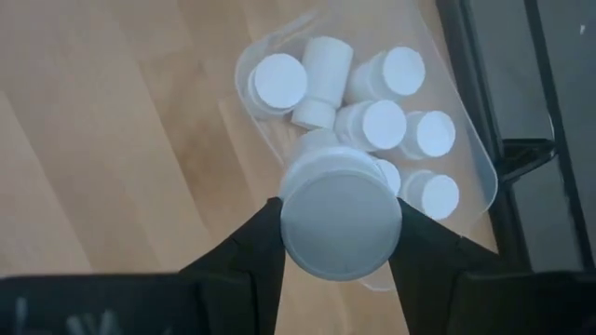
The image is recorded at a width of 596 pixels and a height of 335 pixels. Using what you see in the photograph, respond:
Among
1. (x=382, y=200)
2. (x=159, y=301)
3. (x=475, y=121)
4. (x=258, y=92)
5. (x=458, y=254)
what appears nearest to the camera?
(x=159, y=301)

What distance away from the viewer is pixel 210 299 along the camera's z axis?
0.042m

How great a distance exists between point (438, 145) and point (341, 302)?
0.594ft

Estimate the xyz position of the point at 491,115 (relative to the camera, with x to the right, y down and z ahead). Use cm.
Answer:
(20.2, -5.4, 31.4)

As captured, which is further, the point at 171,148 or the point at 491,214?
the point at 491,214

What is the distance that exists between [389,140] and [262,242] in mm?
173

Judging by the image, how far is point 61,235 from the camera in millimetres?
236

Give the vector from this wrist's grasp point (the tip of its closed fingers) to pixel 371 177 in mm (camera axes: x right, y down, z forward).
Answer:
(11, -16, -20)

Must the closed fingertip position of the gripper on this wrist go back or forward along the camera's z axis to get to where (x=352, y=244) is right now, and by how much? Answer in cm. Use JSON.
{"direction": "back", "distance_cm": 1.7}

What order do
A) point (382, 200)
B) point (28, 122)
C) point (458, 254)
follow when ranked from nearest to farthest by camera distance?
point (458, 254)
point (382, 200)
point (28, 122)

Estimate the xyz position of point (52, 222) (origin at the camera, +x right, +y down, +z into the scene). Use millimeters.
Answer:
(-191, 43, 234)

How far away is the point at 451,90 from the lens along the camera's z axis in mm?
321

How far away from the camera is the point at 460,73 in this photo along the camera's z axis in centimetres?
31.5

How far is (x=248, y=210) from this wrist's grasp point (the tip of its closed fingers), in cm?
17.4

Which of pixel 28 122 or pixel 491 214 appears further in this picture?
pixel 491 214

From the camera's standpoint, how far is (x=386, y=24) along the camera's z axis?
0.964 feet

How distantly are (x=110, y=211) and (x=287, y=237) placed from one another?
8.42 inches

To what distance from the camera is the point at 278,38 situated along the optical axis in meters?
0.268

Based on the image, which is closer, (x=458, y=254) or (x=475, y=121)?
(x=458, y=254)

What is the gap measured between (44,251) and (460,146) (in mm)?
398

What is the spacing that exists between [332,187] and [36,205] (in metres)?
0.254

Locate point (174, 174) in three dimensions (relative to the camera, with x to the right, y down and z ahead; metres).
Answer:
(-0.104, 0.006, 0.254)

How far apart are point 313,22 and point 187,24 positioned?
0.109m

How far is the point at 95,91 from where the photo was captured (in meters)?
0.234

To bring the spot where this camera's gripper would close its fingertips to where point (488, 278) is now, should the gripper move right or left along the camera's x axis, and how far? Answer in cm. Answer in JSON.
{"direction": "right", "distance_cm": 2.4}

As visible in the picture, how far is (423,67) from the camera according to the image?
22.5cm

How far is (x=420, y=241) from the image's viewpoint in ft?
0.244
